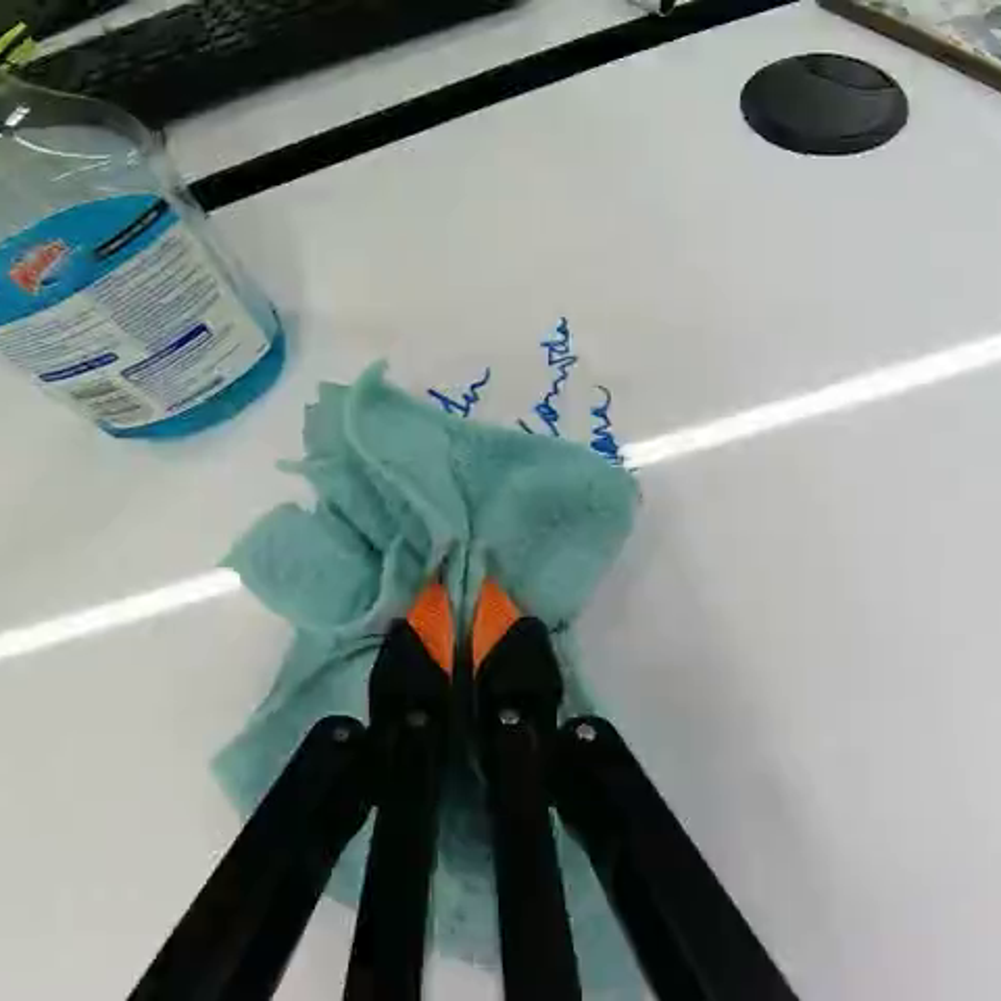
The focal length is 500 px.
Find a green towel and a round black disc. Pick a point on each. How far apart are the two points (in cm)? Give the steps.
Green towel: at (353, 503), depth ~ 17.4 cm
Round black disc: at (826, 101), depth ~ 27.9 cm
Gap in the image plane ~ 34.5 cm
Depth gap = 27.9 - 17.4 = 10.5 cm
Distance = sqrt(gap in the image plane**2 + depth gap**2) = sqrt(34.5**2 + 10.5**2) = 36.1 cm
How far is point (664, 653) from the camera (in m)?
0.201
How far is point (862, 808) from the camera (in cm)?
17.2
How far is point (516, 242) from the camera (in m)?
0.284
